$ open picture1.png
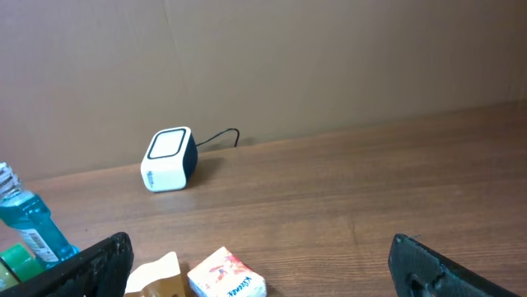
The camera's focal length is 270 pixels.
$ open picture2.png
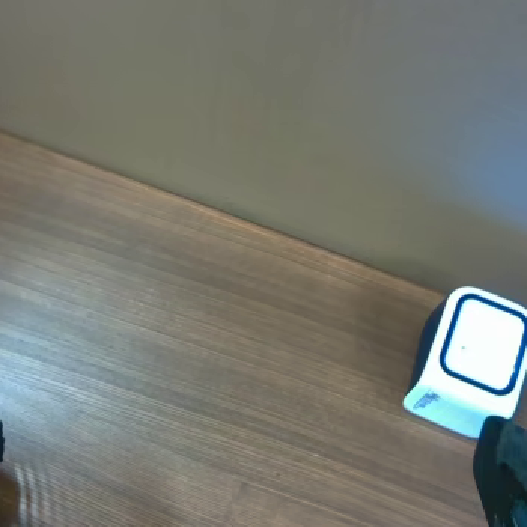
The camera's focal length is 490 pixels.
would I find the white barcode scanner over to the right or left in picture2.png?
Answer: Right.
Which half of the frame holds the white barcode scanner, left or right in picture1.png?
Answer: Left.
